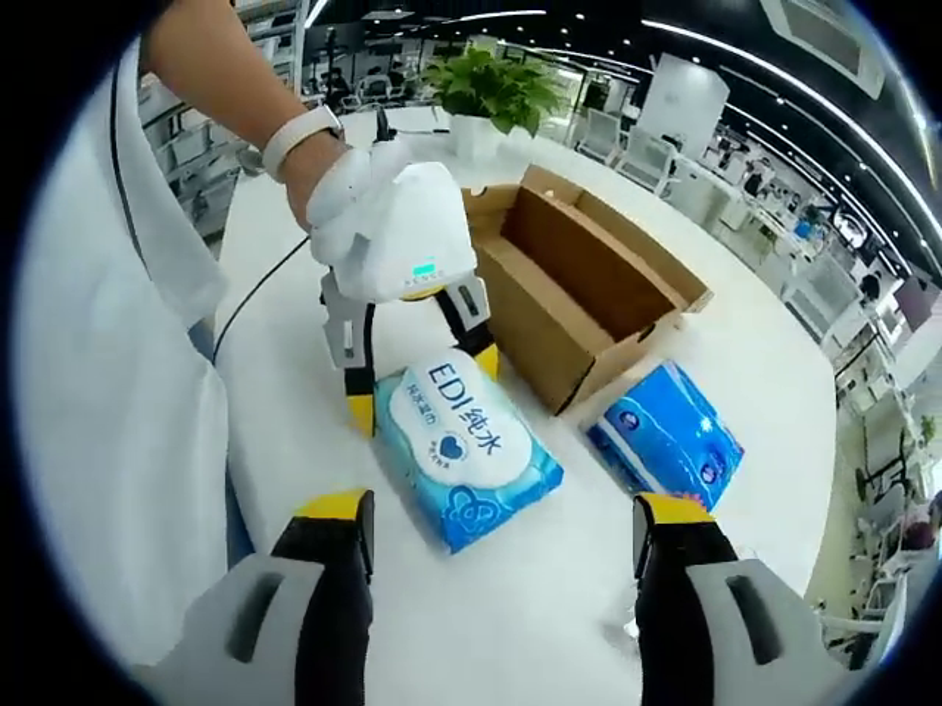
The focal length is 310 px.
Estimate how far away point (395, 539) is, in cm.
19.7
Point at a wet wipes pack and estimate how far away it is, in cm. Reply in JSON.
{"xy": [473, 459], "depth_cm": 18.5}
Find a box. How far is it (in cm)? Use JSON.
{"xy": [583, 286], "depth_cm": 38.0}
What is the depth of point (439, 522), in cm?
17.4
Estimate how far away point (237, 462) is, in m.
0.197
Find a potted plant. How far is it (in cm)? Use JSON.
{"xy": [492, 96], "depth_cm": 54.3}
